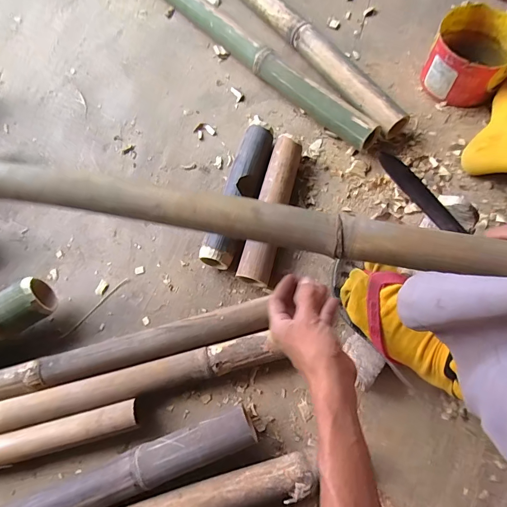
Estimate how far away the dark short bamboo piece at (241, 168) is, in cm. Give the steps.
Opposite edges: (267, 127), (213, 267)
Physical span ≈ 26.5 cm
Apparent span = √((267 − 213)² + (267 − 127)²) = 150 px
Focal length ≈ 360 px
Depth = focal length × physical span / apparent span = 360 × 26.5 / 150 = 63.6 cm
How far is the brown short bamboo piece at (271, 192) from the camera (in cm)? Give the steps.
Opposite edges: (292, 135), (251, 281)
Physical span ≈ 26.4 cm
Apparent span = √((292 − 251)² + (281 − 135)²) = 152 px
Depth = focal length × physical span / apparent span = 360 × 26.4 / 152 = 62.5 cm
